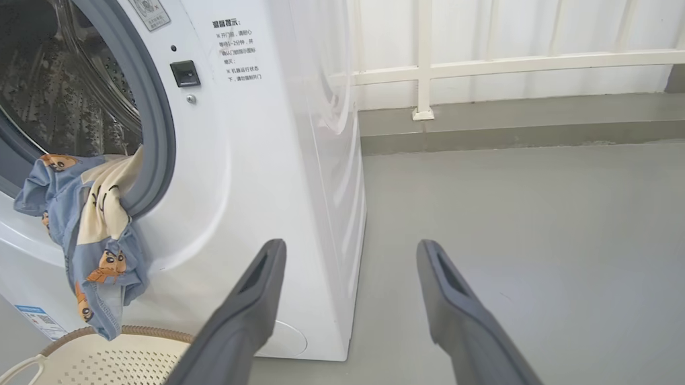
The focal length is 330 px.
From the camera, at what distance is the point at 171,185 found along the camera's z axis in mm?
346

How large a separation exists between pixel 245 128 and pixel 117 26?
0.129 m

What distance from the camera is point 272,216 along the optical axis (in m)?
0.327

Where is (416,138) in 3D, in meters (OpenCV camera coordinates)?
(0.213, -0.158, 0.964)

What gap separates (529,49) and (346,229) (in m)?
0.808

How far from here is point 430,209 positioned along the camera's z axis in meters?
0.778

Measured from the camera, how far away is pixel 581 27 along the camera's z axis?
86.9 centimetres

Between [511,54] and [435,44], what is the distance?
8.58 inches

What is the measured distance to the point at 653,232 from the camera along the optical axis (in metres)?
0.624

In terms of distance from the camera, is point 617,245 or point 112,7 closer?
point 112,7

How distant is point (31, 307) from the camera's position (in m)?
0.506

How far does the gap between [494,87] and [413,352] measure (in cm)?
86.5

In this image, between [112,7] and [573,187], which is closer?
[112,7]

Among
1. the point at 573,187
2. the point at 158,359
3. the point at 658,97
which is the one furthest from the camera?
the point at 658,97

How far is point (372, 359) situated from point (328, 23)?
0.471m

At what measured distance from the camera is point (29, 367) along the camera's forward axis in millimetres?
402

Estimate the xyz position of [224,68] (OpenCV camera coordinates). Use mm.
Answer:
(-91, -95, 249)

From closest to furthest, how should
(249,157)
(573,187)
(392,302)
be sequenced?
(249,157) → (392,302) → (573,187)

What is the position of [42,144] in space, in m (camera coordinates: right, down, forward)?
(-0.416, -0.066, 0.436)

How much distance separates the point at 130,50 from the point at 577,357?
64.6 centimetres

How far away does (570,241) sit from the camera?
639 millimetres

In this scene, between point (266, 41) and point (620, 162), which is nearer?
point (266, 41)

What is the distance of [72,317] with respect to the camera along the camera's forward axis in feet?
1.648
